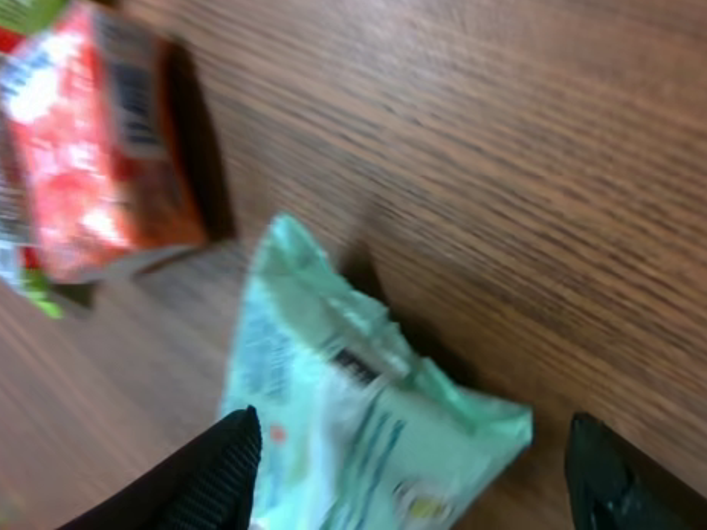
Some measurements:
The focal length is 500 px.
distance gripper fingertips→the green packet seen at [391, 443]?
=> 0.6 cm away.
